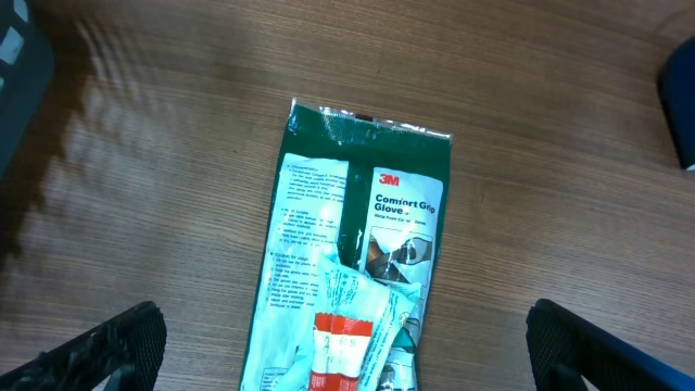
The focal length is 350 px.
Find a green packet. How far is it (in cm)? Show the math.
Pixel: (361, 189)
Edge pixels: (267, 244), (431, 272)
Span in the image = sqrt((431 - 267)**2 + (272 - 244)**2) = 166 px
Real span ~ 12.6 cm
Distance = focal length * real span / span in the image = 350 * 12.6 / 166 = 26.6 cm
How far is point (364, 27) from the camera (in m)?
0.313
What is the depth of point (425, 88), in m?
0.311
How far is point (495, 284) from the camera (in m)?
0.288
